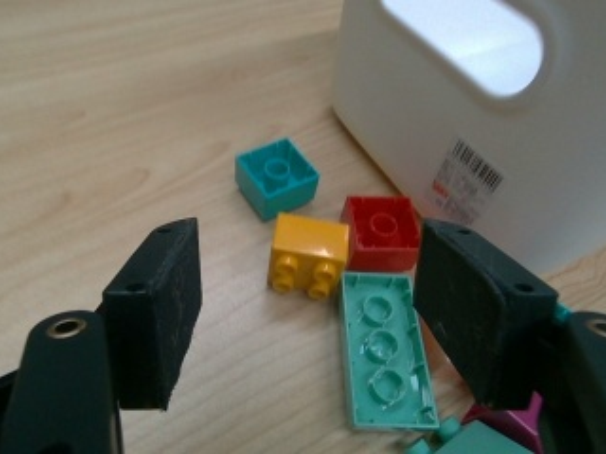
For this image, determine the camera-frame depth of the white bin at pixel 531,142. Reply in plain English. In this image, the depth of the white bin at pixel 531,142 is roughly 0.147 meters.
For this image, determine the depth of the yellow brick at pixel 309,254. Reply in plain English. In this image, the depth of the yellow brick at pixel 309,254 is roughly 0.169 meters.
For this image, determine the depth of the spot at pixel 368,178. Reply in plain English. In this image, the depth of the spot at pixel 368,178 is roughly 0.242 meters.
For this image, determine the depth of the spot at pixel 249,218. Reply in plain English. In this image, the depth of the spot at pixel 249,218 is roughly 0.213 meters.
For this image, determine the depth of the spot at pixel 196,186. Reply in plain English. In this image, the depth of the spot at pixel 196,186 is roughly 0.221 meters.
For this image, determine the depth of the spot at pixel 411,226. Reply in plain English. In this image, the depth of the spot at pixel 411,226 is roughly 0.199 meters.
